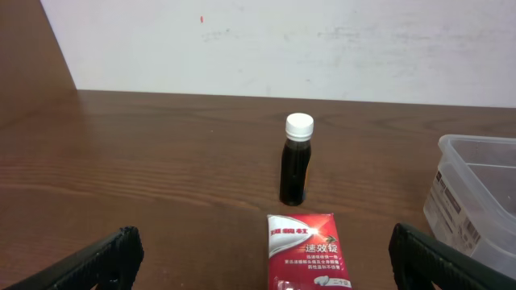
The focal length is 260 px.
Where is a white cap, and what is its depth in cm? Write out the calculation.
Location: (300, 121)
Endpoints: (285, 127), (313, 127)
Apparent span = 313 − 285 = 28 px
Real span ≈ 2.9 cm
Depth = focal length × real span ÷ apparent span = 260 × 2.9 ÷ 28 = 26.9 cm
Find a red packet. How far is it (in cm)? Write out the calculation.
Location: (307, 264)
Endpoints: (269, 252), (340, 251)
Apparent span = √((340 − 269)² + (252 − 251)²) = 71 px
Real span ≈ 6.4 cm
Depth = focal length × real span ÷ apparent span = 260 × 6.4 ÷ 71 = 23.4 cm
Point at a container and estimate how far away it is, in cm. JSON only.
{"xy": [470, 205], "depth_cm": 22.9}
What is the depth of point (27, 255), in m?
0.274
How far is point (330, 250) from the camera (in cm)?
23.4
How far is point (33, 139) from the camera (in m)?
0.473
